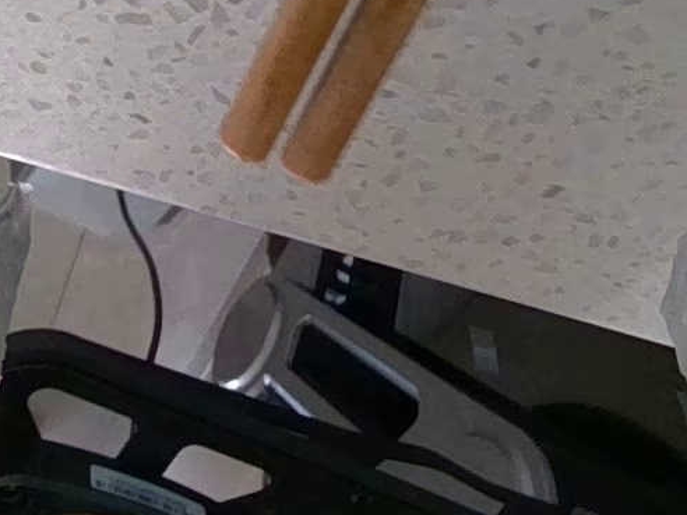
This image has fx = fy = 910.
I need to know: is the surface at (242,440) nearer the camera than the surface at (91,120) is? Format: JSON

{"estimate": false}

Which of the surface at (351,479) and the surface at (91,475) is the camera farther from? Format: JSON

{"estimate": "surface at (351,479)"}

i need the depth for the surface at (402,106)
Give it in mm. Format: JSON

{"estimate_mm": 168}

